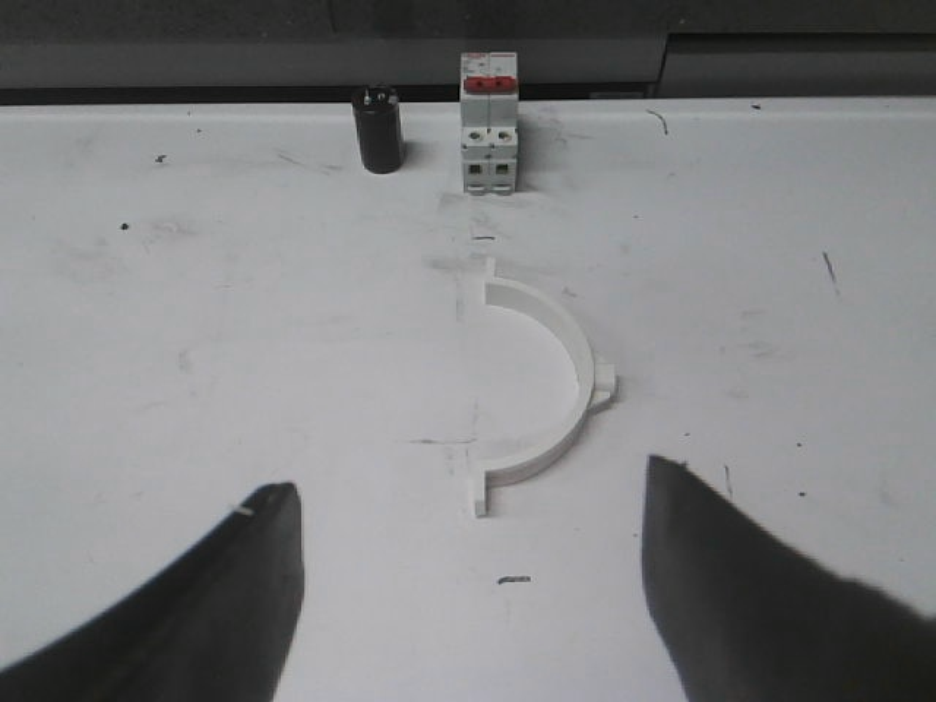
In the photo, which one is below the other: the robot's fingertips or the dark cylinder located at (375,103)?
The robot's fingertips.

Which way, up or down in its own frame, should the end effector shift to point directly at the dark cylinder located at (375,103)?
up

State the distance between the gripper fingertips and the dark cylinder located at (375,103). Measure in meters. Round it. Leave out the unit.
0.39

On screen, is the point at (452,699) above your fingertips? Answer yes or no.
No.

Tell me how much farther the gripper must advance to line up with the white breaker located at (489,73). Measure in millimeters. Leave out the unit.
370

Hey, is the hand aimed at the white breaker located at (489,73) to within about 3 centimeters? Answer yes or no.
No.

